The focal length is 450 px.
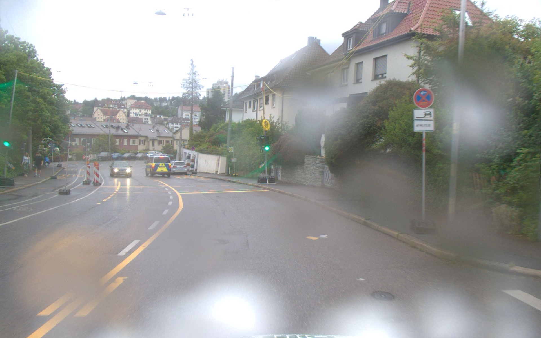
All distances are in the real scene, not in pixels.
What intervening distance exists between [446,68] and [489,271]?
427 inches

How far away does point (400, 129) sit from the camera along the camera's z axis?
1587cm

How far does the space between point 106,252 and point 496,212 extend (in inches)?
325

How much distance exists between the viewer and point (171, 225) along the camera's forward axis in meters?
11.3

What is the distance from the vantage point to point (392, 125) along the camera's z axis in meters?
16.9

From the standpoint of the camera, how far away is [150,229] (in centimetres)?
1061

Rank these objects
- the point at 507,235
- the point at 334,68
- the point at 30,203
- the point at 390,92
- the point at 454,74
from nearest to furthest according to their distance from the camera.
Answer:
the point at 507,235, the point at 454,74, the point at 30,203, the point at 390,92, the point at 334,68

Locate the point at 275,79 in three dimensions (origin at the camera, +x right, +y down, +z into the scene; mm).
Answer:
(136, -9643, 53013)

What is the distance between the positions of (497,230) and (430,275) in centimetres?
452

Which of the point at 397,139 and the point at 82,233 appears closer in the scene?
the point at 82,233

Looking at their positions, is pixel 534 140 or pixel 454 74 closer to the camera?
pixel 534 140

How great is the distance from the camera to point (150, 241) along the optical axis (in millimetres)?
9025

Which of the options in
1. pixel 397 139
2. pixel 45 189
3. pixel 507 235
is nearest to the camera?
pixel 507 235

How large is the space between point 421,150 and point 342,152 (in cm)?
524

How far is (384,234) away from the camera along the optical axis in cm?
983

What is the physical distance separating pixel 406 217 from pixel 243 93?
65892mm

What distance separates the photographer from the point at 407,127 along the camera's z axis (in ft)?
49.7

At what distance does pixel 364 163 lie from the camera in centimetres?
1997

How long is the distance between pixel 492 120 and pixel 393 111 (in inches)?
232

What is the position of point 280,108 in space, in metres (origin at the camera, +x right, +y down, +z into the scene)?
(0.62, -5.83, 48.34)

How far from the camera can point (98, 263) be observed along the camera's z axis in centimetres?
704

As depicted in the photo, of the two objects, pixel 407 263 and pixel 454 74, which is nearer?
pixel 407 263

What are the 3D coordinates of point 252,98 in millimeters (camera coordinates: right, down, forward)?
(-2968, -8690, 61343)
